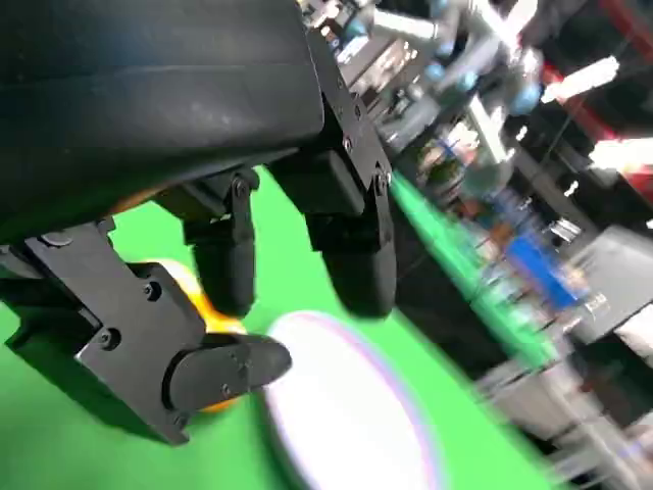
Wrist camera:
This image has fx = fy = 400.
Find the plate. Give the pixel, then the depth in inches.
(347, 408), 14 in
